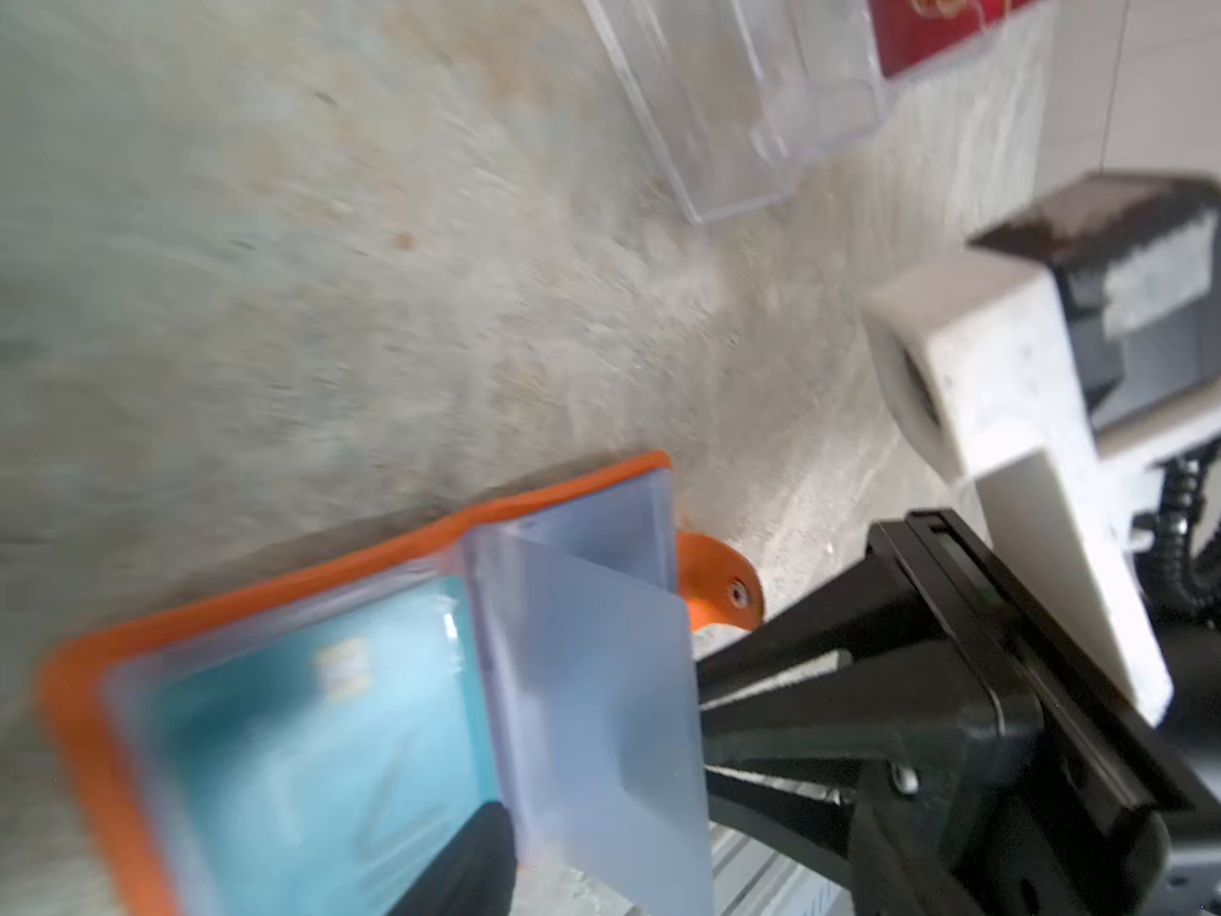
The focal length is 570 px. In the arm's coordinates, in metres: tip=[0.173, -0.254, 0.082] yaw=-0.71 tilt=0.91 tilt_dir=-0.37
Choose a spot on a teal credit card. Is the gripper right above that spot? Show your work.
Teal credit card: pixel (308, 755)
Going straight down, the gripper lands at: (458, 696)
Error right in the image ~ -0.030 m
Error up in the image ~ 0.000 m
Image right, in the arm's axes = (cos(yaw), sin(yaw)) = (cos(-0.71), sin(-0.71)) = (0.758, -0.652)
Image up, in the arm's axes = (-sin(yaw), cos(yaw)) = (0.652, 0.758)
Move = error right * image right + error up * image up = -0.030 * (0.758, -0.652) + 0.000 * (0.652, 0.758) = (-0.023, 0.020) m
Goal = tip + move = (0.173, -0.254) + (-0.023, 0.020) = (0.150, -0.234) m
Distance to move = sqrt((-0.023)**2 + 0.020**2) = 0.030 m
Lined up (within 0.02 m)? 0.030 >= 0.02, so no
